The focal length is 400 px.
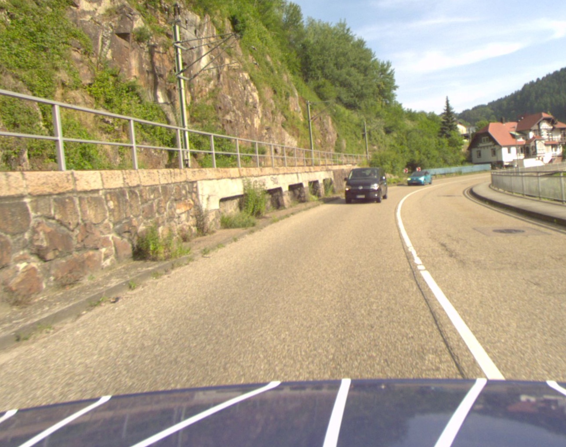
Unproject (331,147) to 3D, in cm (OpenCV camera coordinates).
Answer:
(678, -1020, 5262)

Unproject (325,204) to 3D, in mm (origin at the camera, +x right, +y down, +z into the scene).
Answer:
(2522, -1080, 21771)

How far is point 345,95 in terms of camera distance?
245ft

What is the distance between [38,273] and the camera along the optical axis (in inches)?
228

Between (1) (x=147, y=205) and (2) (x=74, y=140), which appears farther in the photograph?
(2) (x=74, y=140)

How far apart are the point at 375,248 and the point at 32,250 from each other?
6269 millimetres

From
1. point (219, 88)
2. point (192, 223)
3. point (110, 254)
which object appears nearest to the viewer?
point (110, 254)

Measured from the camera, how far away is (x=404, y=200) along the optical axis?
76.0ft

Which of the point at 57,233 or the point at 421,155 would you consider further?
the point at 421,155

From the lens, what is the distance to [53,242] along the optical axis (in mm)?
6109

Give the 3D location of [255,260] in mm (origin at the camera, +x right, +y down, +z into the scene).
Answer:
(-464, 718, 8542)

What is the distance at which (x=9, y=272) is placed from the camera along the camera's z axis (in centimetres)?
543

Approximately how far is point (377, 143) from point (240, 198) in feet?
208

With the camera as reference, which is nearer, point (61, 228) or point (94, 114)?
point (61, 228)

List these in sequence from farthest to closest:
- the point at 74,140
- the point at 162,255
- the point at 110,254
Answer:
the point at 74,140 → the point at 162,255 → the point at 110,254

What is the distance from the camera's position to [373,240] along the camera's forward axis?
33.3 ft

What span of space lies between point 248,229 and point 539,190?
1211 centimetres

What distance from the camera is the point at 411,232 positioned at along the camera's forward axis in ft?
36.7

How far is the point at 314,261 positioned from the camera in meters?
7.95

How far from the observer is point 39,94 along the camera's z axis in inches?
640

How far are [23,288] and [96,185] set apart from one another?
6.74ft

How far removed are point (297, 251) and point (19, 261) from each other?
4.95 m

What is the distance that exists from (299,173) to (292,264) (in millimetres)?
13901
